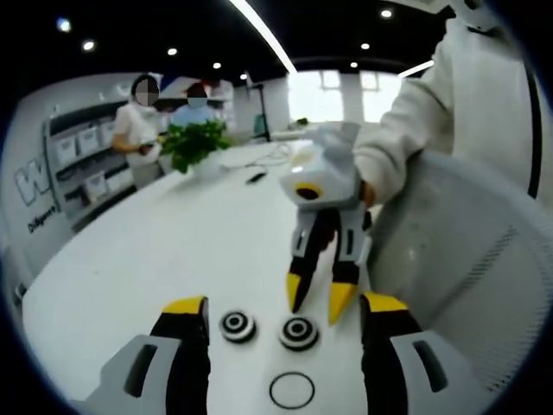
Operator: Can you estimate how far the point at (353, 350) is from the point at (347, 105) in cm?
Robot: About 532.5 cm.
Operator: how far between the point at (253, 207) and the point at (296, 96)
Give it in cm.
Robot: approx 501.8 cm
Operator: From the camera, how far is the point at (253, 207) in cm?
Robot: It's 48.3 cm away.
